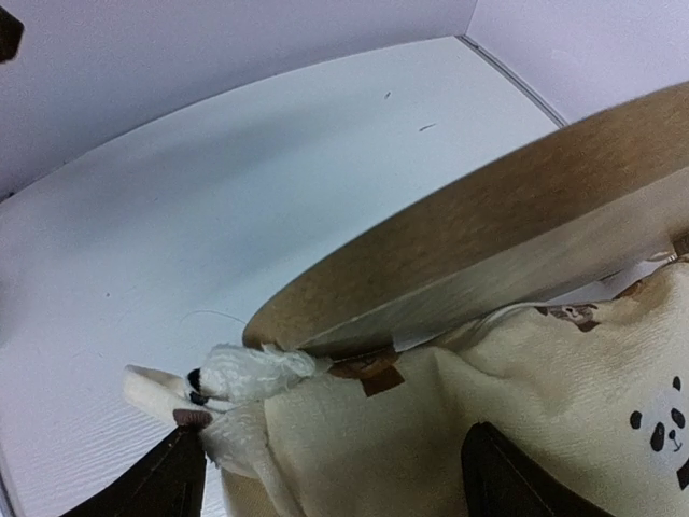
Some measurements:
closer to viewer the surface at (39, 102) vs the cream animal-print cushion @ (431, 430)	cream animal-print cushion @ (431, 430)
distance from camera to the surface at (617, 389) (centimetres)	7.9
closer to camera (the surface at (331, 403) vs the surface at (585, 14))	surface at (331, 403)
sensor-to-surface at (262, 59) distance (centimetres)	39.6
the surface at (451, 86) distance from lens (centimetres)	41.6
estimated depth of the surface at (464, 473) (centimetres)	8.7
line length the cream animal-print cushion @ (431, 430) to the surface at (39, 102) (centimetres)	43.3
